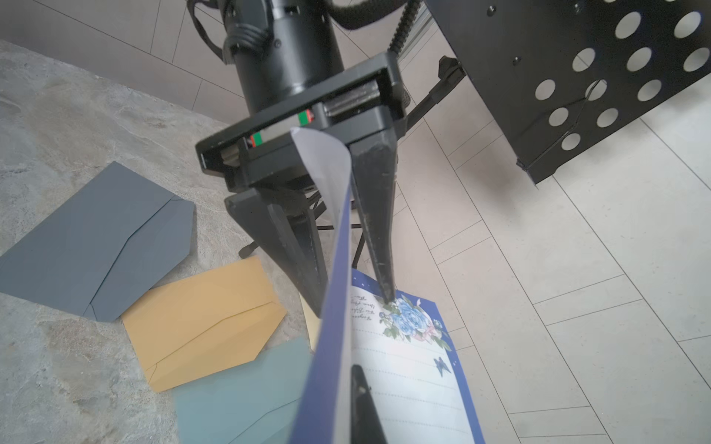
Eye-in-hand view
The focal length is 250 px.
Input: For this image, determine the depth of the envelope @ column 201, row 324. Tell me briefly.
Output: From the viewpoint of this photo, the envelope @ column 201, row 324 is 38.1 cm away.
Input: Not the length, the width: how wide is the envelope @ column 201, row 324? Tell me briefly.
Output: In reality, the envelope @ column 201, row 324 is 14.4 cm wide.
